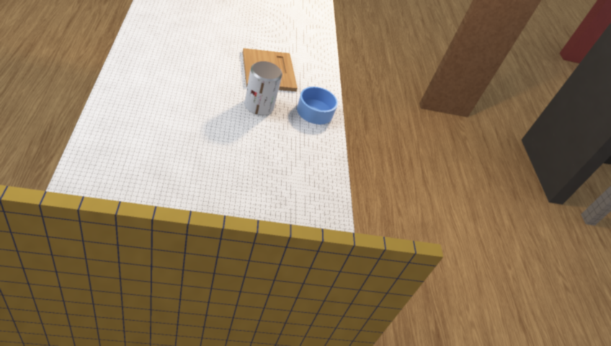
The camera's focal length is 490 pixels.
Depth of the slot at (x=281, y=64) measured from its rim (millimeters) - 4 millimetres
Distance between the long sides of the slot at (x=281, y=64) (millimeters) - 19 millimetres
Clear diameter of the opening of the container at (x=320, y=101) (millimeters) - 88 millimetres
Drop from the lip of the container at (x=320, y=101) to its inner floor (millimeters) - 38 millimetres
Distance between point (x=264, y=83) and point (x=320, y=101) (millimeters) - 205 millimetres
